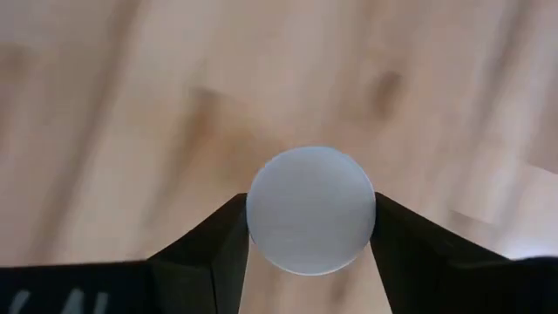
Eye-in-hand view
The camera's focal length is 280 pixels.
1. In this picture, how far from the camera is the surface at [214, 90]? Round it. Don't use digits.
Sixteen centimetres.
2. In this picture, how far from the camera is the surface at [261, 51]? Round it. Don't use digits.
Seventeen centimetres.
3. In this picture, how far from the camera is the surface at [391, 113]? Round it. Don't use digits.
Eighteen centimetres.
